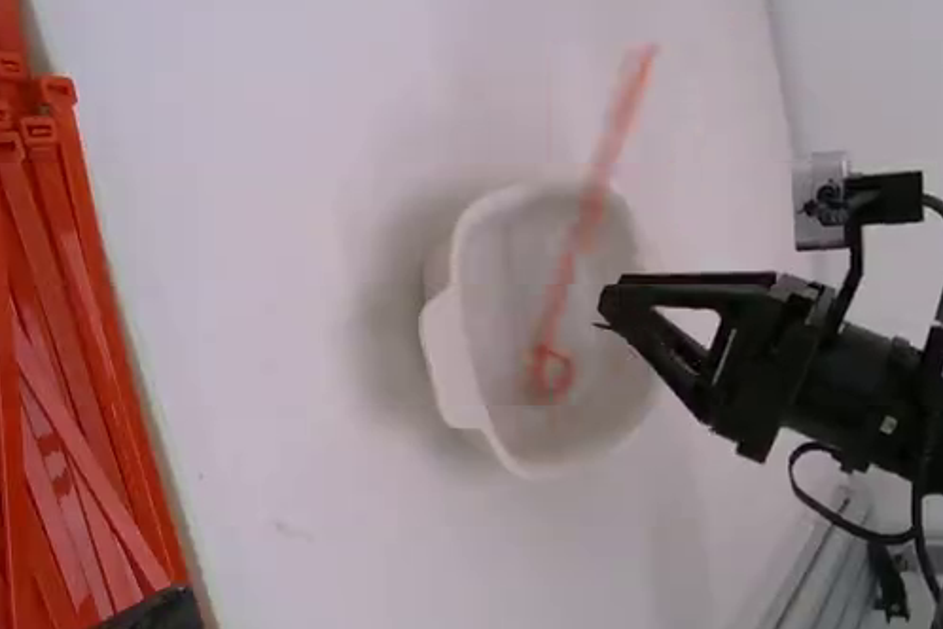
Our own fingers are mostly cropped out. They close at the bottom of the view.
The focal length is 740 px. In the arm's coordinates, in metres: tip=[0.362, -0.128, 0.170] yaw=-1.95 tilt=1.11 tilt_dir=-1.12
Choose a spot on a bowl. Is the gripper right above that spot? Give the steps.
Bowl: at (453, 319)
Going straight down, the gripper lands at: (16, 584)
Offset right in the picture ≈ 0.136 m
Offset up in the picture ≈ 0.107 m
Picture right, in the arm's axes = (cos(yaw), sin(yaw)) = (cos(-1.95), sin(-1.95)) = (-0.370, -0.929)
Picture up, in the arm's axes = (-sin(yaw), cos(yaw)) = (0.929, -0.370)
Move = offset right × picture right + offset up × picture up = 0.136 × (-0.370, -0.929) + 0.107 × (0.929, -0.370) = (0.049, -0.166) m
New position = tip + move = (0.362, -0.128) + (0.049, -0.166) = (0.411, -0.294) m
Length of the move = √(0.049² + (-0.166)²) = 0.173 m
Lined up (within 0.02 m)? 0.173 ≥ 0.02, so no
